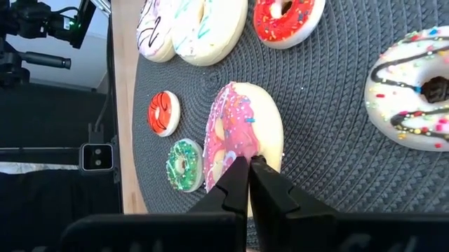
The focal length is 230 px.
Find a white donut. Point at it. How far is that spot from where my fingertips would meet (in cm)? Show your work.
Where the fingertips would meet: at (252, 166), depth: about 10.9 cm
White donut: at (410, 119), depth: about 9.1 cm
Forward = object depth - fingertip depth = 9.1 - 10.9 = -1.8 cm
Right of the fingertips: about 6.2 cm
Down from the fingertips: about -2.2 cm
Total distance = sqrt(forward^2 + right^2 + down^2) = sqrt((-1.8)^2 + 6.2^2 + (-2.2)^2) = 6.8 cm
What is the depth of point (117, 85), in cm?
41.6
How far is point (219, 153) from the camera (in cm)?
13.2
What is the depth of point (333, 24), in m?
0.135
